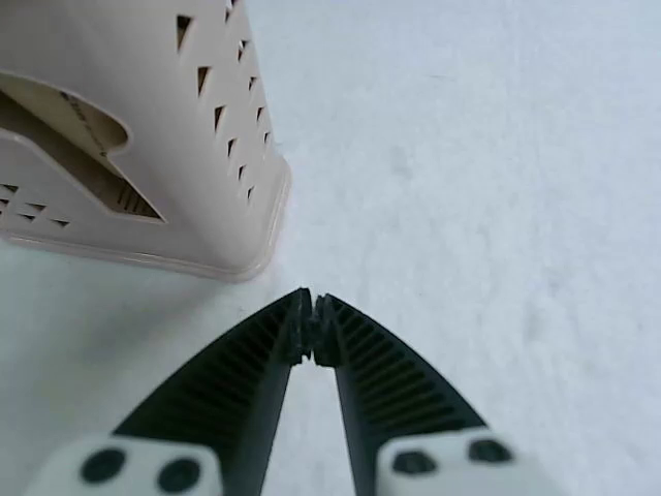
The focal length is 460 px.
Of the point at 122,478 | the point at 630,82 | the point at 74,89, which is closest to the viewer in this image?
the point at 122,478

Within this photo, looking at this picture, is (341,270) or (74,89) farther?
(341,270)

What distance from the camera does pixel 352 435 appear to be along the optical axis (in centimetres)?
9.3

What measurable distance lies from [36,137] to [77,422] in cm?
12.4

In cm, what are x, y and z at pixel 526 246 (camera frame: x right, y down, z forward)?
(8.8, -0.1, 22.3)

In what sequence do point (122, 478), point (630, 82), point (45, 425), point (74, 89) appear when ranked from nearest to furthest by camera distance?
point (122, 478)
point (74, 89)
point (45, 425)
point (630, 82)

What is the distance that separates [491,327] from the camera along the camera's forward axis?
208mm

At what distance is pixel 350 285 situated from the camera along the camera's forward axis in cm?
21.9

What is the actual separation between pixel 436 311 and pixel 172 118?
0.14 meters

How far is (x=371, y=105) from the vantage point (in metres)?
0.26

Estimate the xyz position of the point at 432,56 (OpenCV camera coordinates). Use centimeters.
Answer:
(5.3, -11.3, 27.5)

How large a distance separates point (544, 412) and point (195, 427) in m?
0.16

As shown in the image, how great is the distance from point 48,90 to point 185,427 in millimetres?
91

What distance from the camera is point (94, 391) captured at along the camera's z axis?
0.669 ft

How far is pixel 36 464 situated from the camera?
0.19 meters

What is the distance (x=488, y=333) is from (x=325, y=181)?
109mm

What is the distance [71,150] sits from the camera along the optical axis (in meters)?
0.15

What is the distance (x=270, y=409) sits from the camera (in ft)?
0.34

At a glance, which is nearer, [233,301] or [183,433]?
[183,433]

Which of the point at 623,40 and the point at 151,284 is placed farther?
the point at 623,40

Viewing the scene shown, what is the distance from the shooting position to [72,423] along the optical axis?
19.9 cm

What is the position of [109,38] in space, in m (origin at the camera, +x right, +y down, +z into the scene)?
(-0.048, -0.044, 0.098)

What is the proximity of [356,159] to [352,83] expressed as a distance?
5.3 cm
